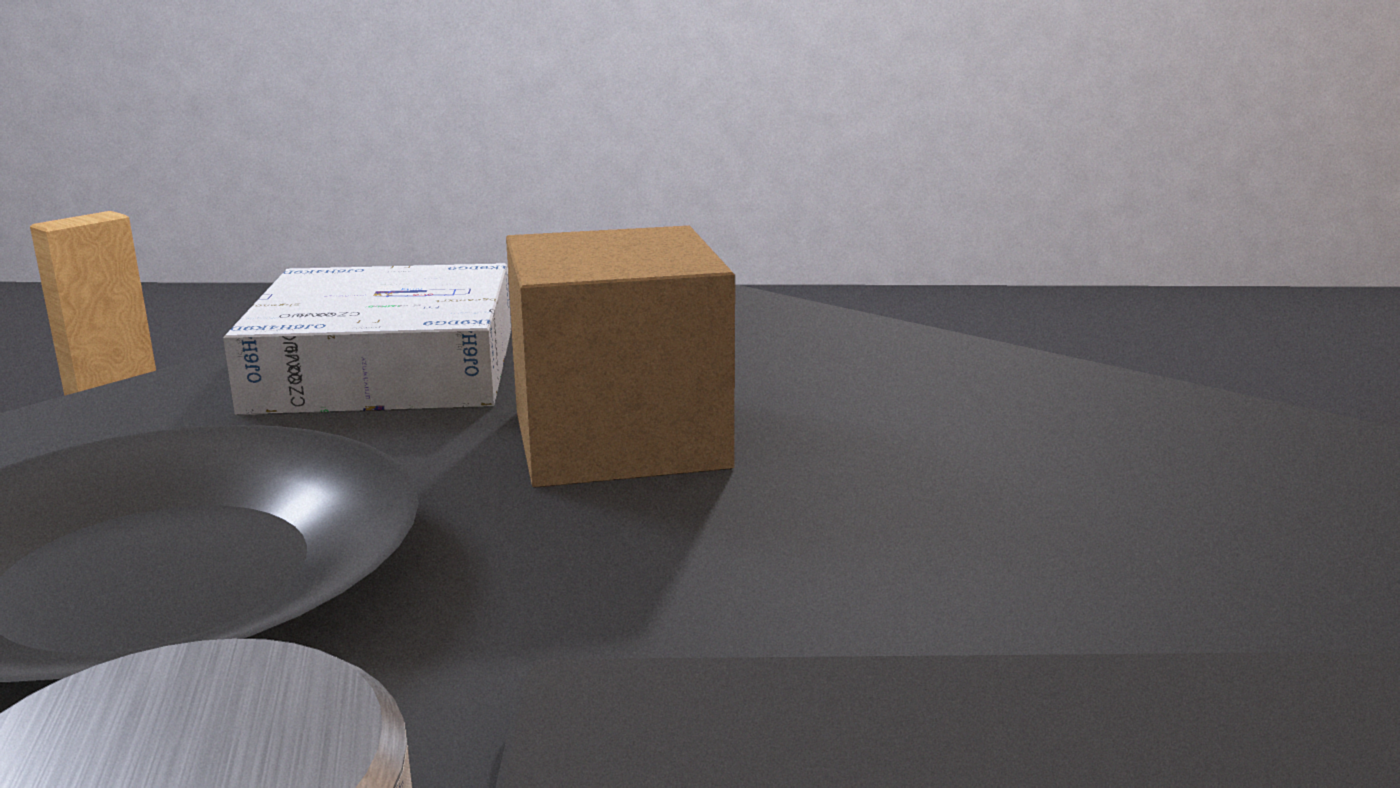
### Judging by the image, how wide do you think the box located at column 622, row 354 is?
7.2 centimeters

